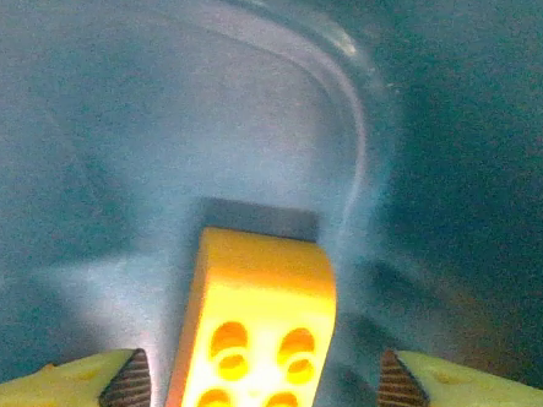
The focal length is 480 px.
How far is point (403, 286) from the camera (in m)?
0.11
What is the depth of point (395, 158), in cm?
11.5
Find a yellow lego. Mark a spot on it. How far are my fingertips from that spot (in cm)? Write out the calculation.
Where the fingertips would meet: pixel (263, 374), depth ~ 9.3 cm
Yellow lego: pixel (261, 310), depth ~ 10.5 cm
Forward = object depth - fingertip depth = 10.5 - 9.3 = 1.2 cm
Right of the fingertips ~ 0.0 cm
Down from the fingertips ~ -1.0 cm
Distance = sqrt(forward**2 + right**2 + down**2) = sqrt(1.2**2 + 0.0**2 + (-1.0)**2) = 1.6 cm
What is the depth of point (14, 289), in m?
0.11
